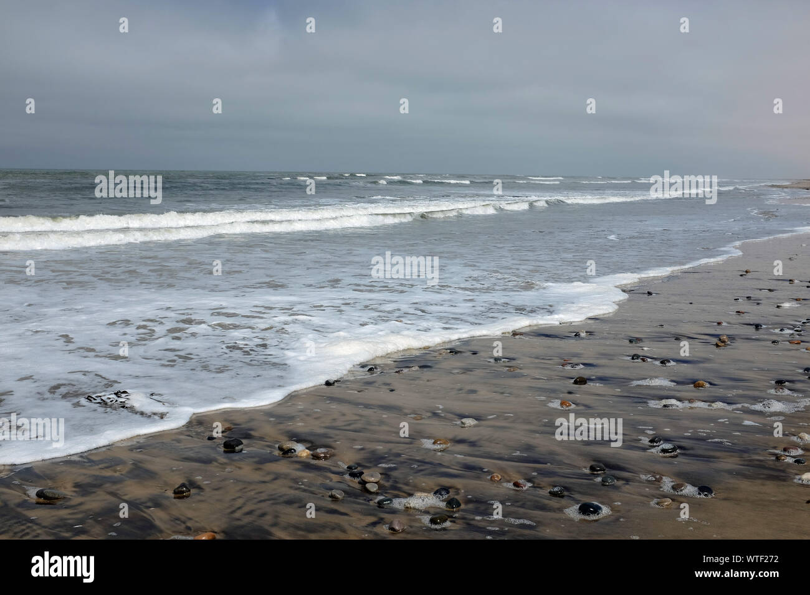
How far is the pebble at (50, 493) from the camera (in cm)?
300.0
